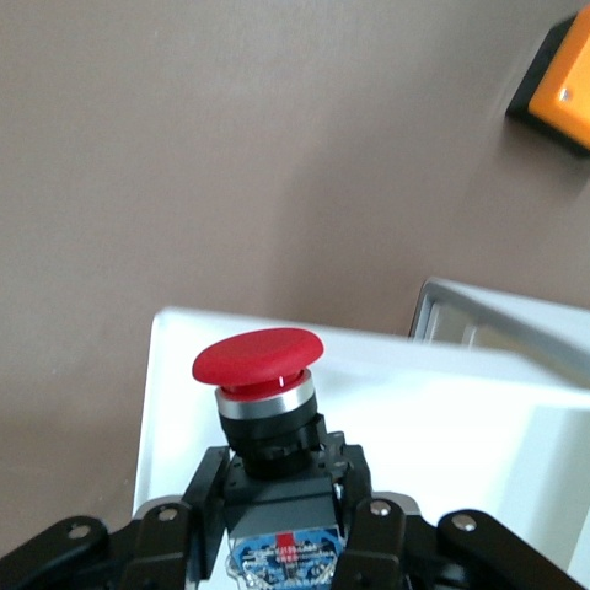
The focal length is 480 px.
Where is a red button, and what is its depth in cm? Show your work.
Pixel: (261, 363)
Opposite edges: (198, 379), (322, 348)
Apparent size = √((322 − 198)² + (379 − 348)²) = 128 px
Physical size ≈ 3.8 cm
Distance = focal length × physical size / apparent size = 480 × 3.8 / 128 = 14.2 cm
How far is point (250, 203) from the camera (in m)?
0.35
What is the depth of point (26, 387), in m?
0.37
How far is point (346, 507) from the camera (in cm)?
12.7
